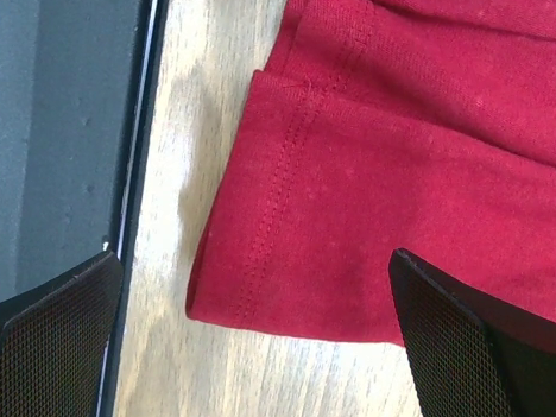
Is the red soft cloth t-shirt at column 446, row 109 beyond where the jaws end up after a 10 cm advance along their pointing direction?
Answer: No.
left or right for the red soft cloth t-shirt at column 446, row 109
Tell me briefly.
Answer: Pretty sure it's right.
